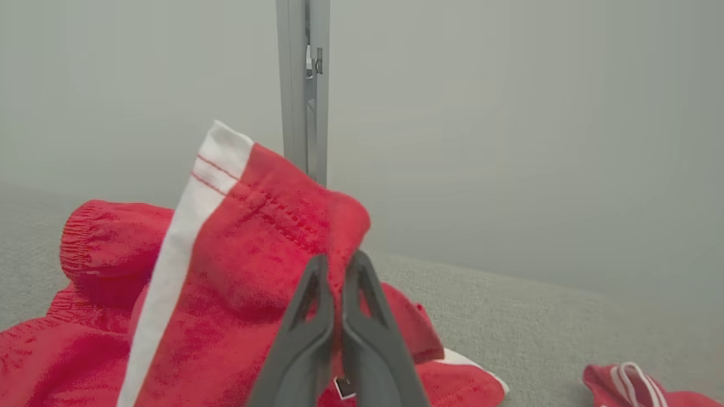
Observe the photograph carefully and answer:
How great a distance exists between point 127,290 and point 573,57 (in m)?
0.49

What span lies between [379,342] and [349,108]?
533 millimetres

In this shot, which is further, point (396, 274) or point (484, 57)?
point (484, 57)

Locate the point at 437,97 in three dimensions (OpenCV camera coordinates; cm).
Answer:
(9.6, -13.6, 54.1)

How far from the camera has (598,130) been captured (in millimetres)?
505

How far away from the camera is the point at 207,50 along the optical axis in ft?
1.93

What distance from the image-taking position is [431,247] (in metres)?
0.64

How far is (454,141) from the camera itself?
0.56 metres

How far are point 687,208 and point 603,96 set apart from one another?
0.17 m

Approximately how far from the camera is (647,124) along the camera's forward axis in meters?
0.49

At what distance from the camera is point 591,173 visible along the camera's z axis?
529 mm

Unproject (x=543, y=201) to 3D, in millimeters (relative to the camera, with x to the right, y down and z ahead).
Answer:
(235, -3, 562)

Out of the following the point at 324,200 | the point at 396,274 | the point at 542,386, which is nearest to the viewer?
the point at 324,200

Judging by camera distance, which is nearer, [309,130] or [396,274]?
[396,274]

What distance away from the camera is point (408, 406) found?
6.3cm

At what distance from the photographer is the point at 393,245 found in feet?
2.17

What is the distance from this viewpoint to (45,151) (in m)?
0.77

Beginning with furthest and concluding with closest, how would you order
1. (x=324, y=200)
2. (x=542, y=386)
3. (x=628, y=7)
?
(x=628, y=7) > (x=542, y=386) > (x=324, y=200)

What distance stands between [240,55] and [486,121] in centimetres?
35.0

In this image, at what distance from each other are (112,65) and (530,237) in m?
0.69

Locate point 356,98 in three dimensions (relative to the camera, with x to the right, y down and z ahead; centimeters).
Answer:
(-0.8, -14.5, 57.2)

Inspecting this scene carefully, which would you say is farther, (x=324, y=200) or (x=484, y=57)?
(x=484, y=57)

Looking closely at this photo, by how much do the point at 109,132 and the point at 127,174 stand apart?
0.08 metres
